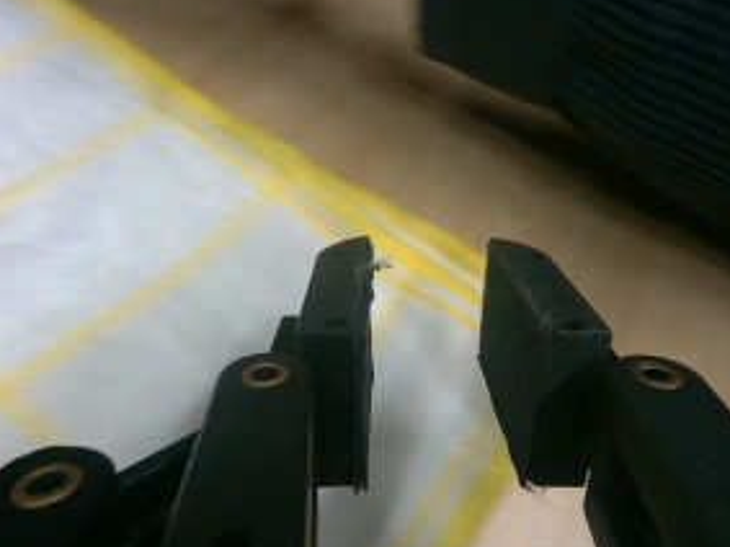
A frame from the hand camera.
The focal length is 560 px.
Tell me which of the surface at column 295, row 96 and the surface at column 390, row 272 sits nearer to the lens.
The surface at column 390, row 272.
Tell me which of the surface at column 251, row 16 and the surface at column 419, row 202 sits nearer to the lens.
The surface at column 419, row 202.
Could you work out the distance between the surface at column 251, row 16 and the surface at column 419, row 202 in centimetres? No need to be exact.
About 11 centimeters.
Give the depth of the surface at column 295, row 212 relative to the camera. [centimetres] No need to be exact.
About 17 centimeters.
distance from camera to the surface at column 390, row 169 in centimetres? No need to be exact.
About 18 centimeters.
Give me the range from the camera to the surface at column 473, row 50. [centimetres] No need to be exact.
About 17 centimeters.
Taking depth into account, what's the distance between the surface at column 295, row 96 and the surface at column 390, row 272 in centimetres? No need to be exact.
About 8 centimeters.
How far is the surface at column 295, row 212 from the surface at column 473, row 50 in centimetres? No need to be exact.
About 7 centimeters.
